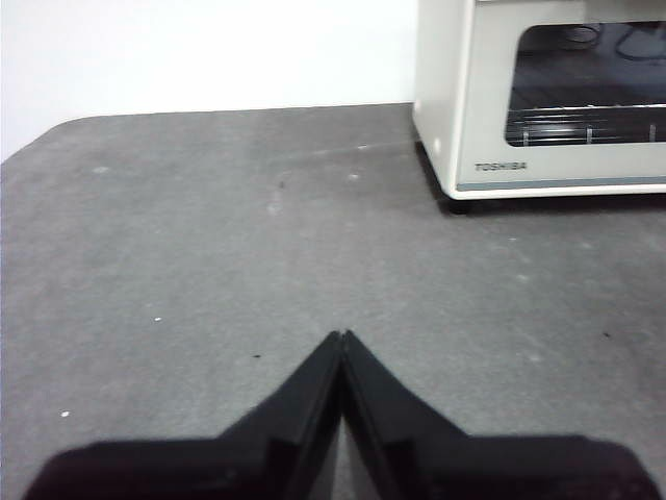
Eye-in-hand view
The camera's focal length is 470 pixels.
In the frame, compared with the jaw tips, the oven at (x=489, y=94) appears higher.
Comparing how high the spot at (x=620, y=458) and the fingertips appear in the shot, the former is lower.
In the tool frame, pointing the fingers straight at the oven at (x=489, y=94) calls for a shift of 4 in to the right and 2 in up.
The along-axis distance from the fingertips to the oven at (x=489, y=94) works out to 10 in.
